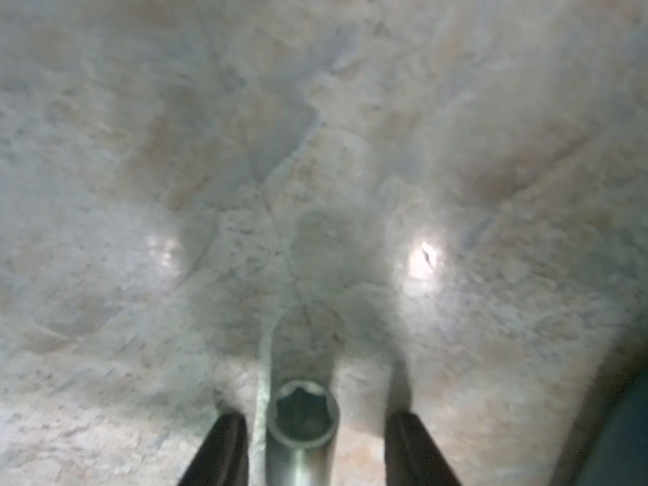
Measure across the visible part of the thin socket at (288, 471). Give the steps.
Actual size ≈ 1.3 cm
Edges: (265, 471), (330, 473)
Size in the image = √((330 - 265)² + (473 - 471)²) = 65 px
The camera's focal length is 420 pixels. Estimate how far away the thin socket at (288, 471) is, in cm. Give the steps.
Distance = focal length × actual size / size in the image = 420 × 1.3 / 65 = 8.4 cm
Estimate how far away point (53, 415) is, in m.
0.091
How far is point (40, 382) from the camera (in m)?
0.086
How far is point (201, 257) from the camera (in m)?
0.075
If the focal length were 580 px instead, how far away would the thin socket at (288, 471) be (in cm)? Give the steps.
Distance = focal length × actual size / size in the image = 580 × 1.3 / 65 = 11.6 cm
